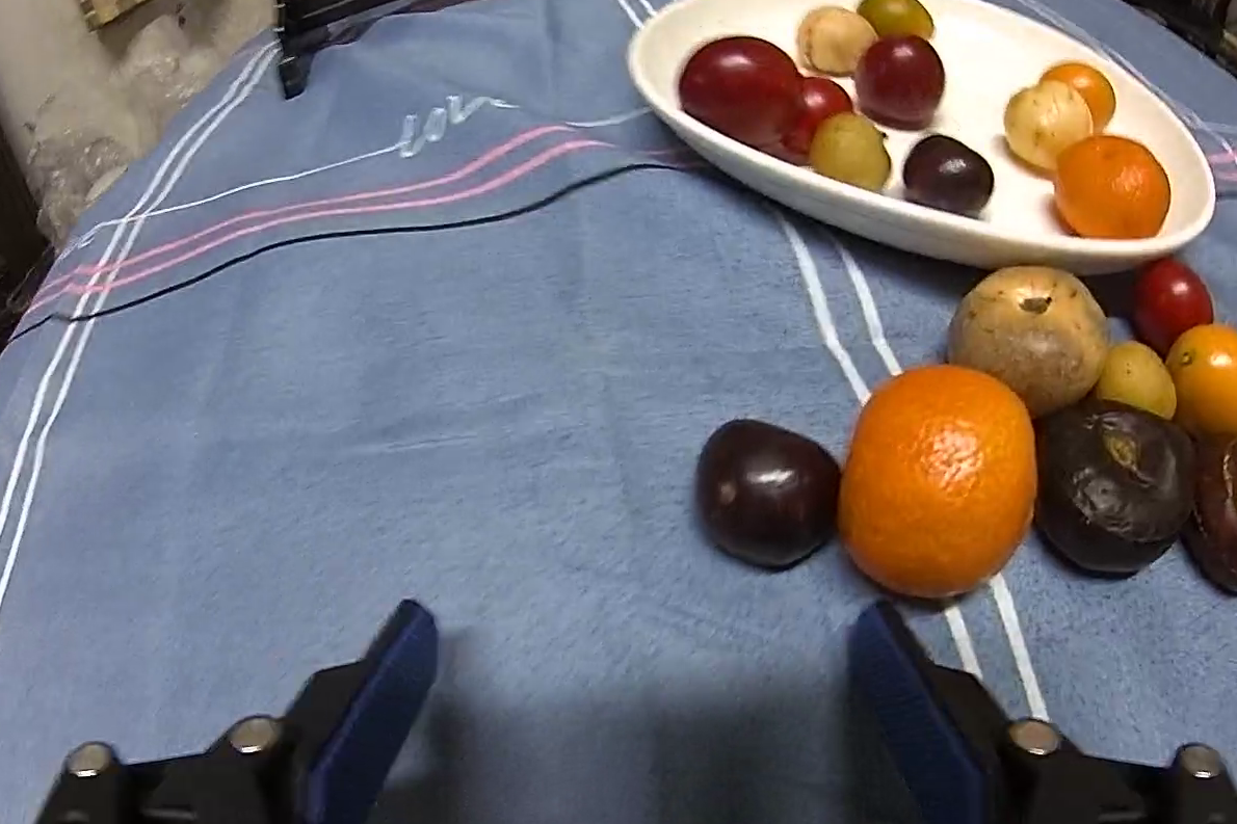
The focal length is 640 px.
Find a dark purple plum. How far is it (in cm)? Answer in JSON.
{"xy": [766, 493], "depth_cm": 12.2}
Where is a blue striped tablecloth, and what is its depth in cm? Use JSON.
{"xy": [435, 400], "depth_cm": 16.8}
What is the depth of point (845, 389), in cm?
15.9
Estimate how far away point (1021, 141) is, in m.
0.200
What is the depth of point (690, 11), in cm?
25.8
